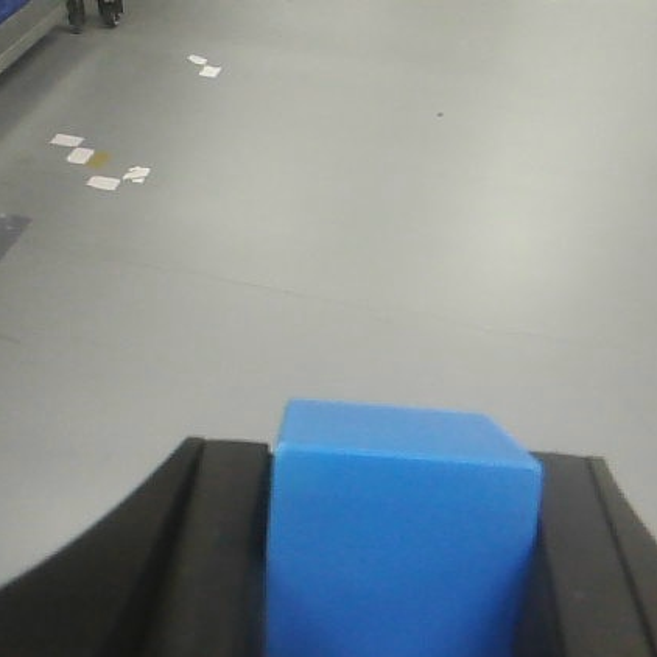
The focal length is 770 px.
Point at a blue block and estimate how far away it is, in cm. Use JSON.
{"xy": [405, 509], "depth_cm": 10.2}
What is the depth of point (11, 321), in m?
1.422
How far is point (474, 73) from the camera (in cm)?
254.6
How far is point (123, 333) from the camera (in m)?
1.427
